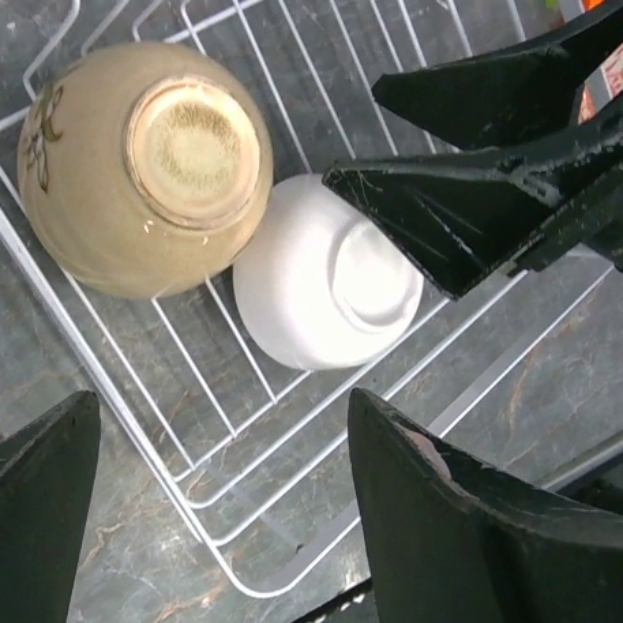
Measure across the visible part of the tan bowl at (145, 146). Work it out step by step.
Real size ≈ 10.3 cm
Edges: (145, 44), (145, 297)
Size in pixels = 297 - 44 = 253 px
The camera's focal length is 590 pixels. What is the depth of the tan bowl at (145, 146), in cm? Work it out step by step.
Depth = focal length × real size / size in pixels = 590 × 10.3 / 253 = 24.0 cm
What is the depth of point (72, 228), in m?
0.235
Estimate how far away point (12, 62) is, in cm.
28.2
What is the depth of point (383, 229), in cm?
25.9
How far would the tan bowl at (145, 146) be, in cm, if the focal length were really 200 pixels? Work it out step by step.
Depth = focal length × real size / size in pixels = 200 × 10.3 / 253 = 8.1 cm
